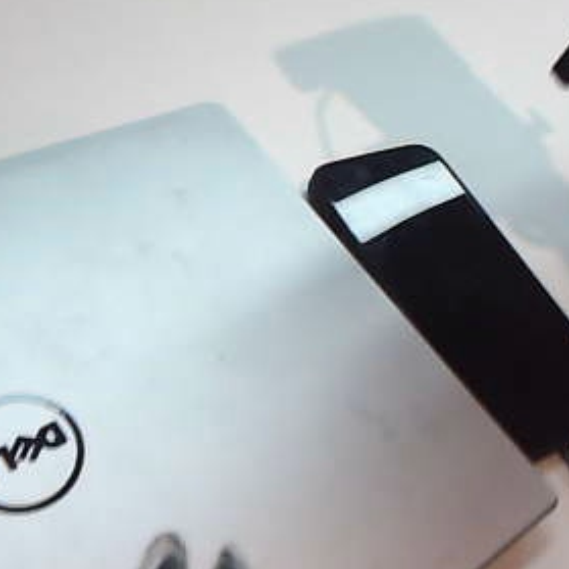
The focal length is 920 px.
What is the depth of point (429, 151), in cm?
46.8
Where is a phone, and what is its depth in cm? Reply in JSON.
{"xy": [398, 204], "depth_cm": 43.8}
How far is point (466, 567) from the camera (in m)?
0.32
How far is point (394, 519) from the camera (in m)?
0.32
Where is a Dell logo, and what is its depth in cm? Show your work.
Location: (17, 447)
Endpoints: (17, 394), (17, 510)
Size in pixels = 510 − 394 = 116 px
Real size ≈ 3.8 cm
Distance from the camera = focal length × real size / size in pixels = 920 × 3.8 / 116 = 30.1 cm
